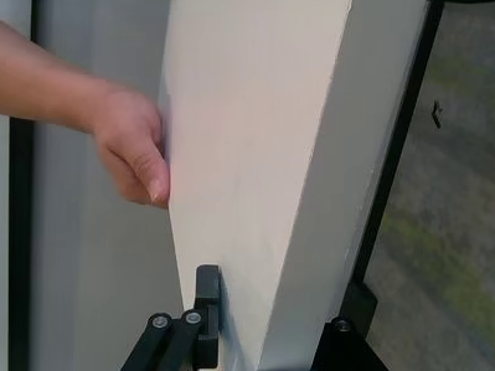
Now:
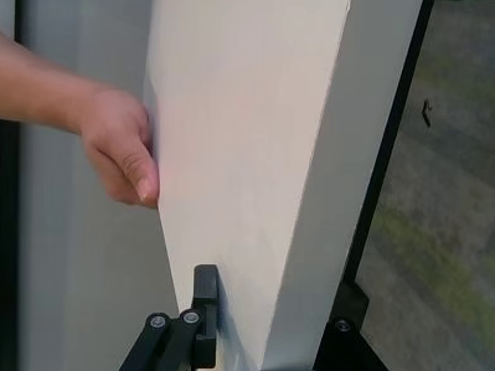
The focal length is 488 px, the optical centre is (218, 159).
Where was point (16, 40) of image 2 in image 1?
[33, 40]
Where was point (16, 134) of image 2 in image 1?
[32, 133]
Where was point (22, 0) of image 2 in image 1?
[39, 1]
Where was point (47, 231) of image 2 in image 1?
[60, 228]
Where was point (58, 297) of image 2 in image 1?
[70, 294]
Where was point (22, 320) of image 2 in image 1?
[35, 316]
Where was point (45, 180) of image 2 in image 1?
[59, 178]
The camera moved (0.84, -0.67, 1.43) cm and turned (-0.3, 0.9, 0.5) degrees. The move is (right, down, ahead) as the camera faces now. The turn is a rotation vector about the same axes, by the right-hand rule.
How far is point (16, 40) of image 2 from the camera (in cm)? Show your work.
Match in image 1: (33, 40)
Lens distortion: small
With the camera's turn undone = (33, 40) rotated by (0.3, -0.9, -0.5) degrees = (23, 38)
Disparity in x = 23 - 16 = 7 px, too small to triangulate
Depth by eye ≈ 104.7 cm
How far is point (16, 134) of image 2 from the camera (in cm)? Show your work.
Match in image 1: (32, 133)
Lens distortion: small
With the camera's turn undone = (32, 133) rotated by (0.3, -0.9, -0.5) degrees = (23, 132)
Disparity in x = 23 - 16 = 7 px, too small to triangulate
Depth by eye ≈ 111.7 cm
